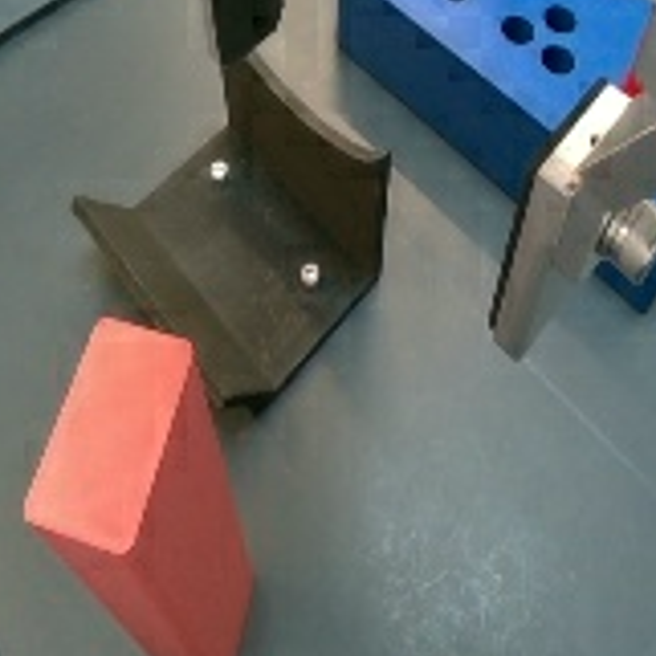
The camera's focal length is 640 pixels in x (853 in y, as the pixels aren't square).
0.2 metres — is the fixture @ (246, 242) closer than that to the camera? no
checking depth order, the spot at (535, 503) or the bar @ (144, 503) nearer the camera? the bar @ (144, 503)
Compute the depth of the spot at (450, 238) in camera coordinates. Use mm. 354 millimetres
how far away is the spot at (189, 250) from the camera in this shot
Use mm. 344 millimetres
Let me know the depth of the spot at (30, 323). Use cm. 33.4 centimetres
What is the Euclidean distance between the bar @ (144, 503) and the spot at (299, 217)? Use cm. 22.5 centimetres
